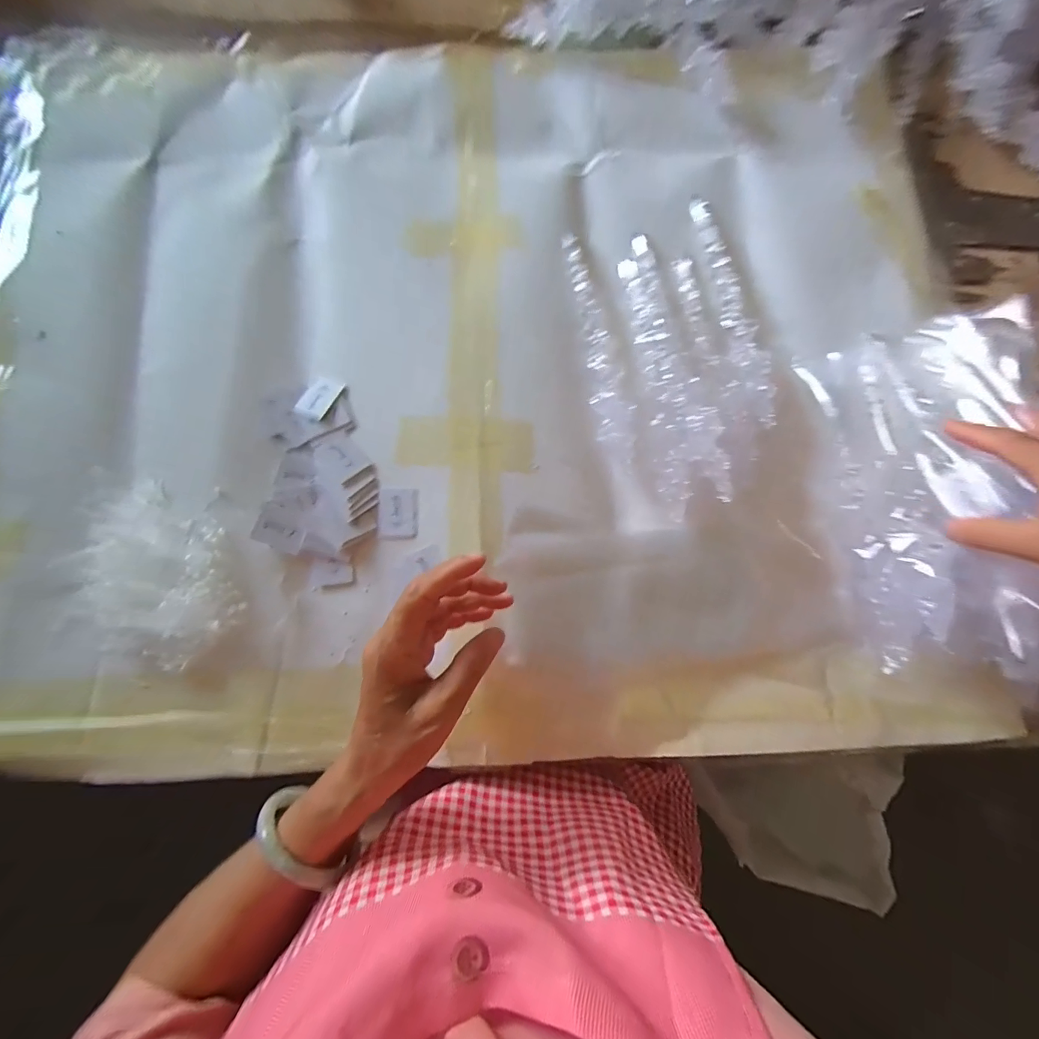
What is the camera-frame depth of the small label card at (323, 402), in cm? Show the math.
Edge pixels: (333, 379), (304, 417)
True size across the view ≈ 4.2 cm
Apparent size = √((333 - 304)² + (417 - 379)²) = 48 px
Focal length ≈ 460 px
Depth = focal length · true size / apparent size = 460 · 4.2 / 48 = 40.2 cm
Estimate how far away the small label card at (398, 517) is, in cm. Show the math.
Edge pixels: (398, 488), (398, 540)
True size across the view ≈ 4.3 cm
Apparent size = 540 - 488 = 52 px
Depth = focal length · true size / apparent size = 460 · 4.3 / 52 = 38.0 cm
